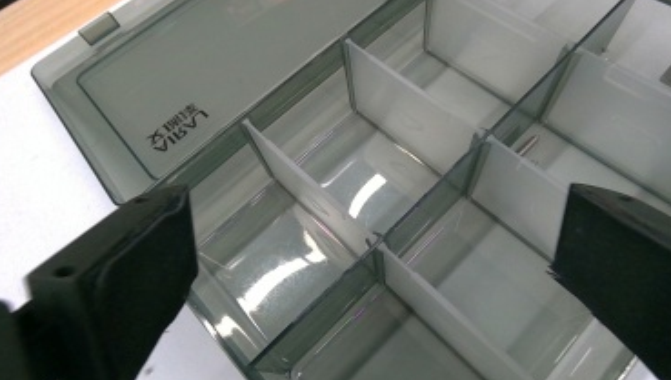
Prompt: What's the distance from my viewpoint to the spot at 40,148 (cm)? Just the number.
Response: 20.0

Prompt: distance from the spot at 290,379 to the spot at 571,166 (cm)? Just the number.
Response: 13.6

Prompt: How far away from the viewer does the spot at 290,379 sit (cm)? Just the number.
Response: 13.5

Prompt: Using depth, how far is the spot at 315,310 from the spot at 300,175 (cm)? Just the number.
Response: 4.3

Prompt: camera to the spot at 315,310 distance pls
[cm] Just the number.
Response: 10.8

